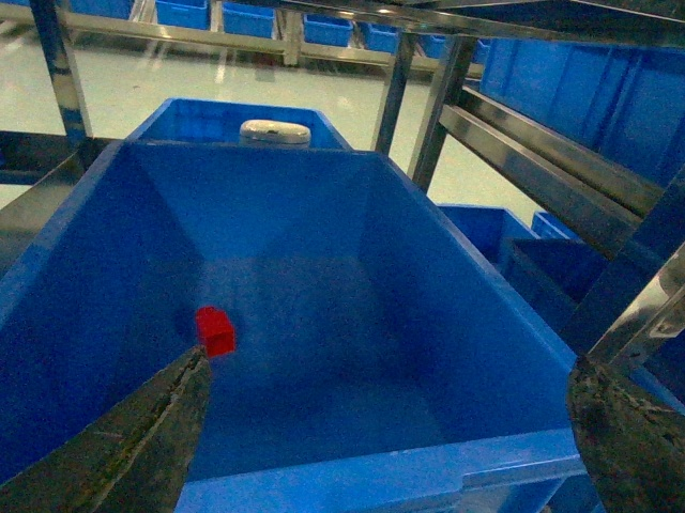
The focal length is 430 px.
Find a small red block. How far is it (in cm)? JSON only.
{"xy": [215, 328], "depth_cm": 46.0}
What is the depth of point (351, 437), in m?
0.410
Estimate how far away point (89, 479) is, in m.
0.062
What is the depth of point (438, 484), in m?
0.187
